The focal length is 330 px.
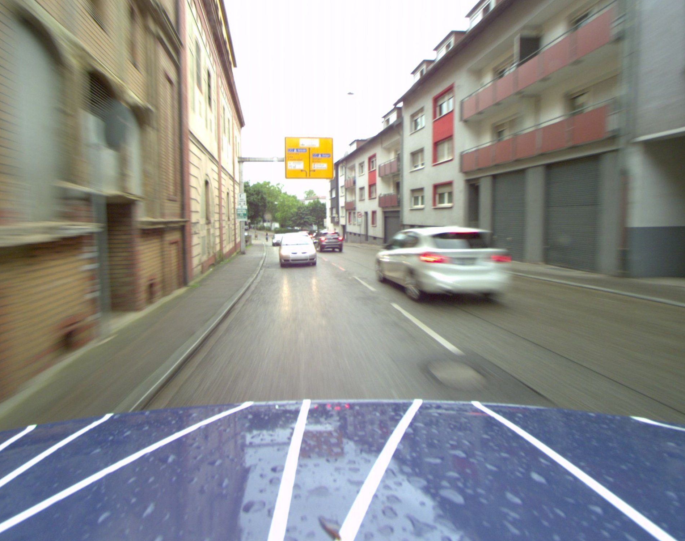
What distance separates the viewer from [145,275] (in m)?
6.14

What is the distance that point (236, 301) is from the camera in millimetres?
7881

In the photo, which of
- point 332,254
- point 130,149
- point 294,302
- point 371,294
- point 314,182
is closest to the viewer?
point 130,149

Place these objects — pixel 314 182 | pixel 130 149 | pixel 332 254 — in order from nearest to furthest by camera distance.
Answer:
pixel 130 149, pixel 332 254, pixel 314 182

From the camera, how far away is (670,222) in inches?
402

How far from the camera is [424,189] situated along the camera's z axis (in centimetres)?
2344

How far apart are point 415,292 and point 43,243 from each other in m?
6.07

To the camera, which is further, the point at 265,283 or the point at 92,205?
the point at 265,283

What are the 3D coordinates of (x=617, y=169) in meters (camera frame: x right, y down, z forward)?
(8.02, -3.06, 10.45)

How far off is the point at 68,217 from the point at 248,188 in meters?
38.1

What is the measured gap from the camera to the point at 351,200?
1692 inches

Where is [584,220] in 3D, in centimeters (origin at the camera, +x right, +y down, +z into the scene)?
(797, -173, 1188)

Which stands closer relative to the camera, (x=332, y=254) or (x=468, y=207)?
(x=468, y=207)

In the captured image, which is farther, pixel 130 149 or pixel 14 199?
pixel 130 149

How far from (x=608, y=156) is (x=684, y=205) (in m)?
2.25

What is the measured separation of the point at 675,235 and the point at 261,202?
122 ft

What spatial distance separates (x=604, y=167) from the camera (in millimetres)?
10991

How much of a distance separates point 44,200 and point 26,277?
3.89ft

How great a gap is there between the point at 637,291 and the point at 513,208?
6853mm

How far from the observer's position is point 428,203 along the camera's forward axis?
73.3 feet

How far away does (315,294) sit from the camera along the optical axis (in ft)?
28.4

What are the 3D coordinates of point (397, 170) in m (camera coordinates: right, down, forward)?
(4.22, -8.04, 26.30)

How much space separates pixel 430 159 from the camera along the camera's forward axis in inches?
853
